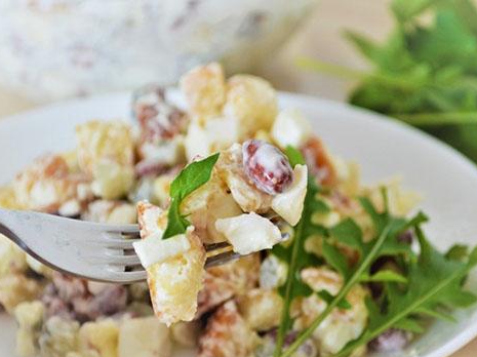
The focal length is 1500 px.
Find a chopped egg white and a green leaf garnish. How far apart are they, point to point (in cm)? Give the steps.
Chopped egg white: pixel (248, 233), depth ≈ 40.1 cm
Green leaf garnish: pixel (400, 290), depth ≈ 48.3 cm
Offset across the image ≈ 5.1 cm
Depth offset = 48.3 - 40.1 = 8.2 cm
Distance = sqrt(offset across the image^2 + depth offset^2) = sqrt(5.1^2 + 8.2^2) = 9.7 cm
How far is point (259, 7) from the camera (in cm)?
58.8
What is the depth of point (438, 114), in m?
0.603
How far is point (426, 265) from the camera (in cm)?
48.3
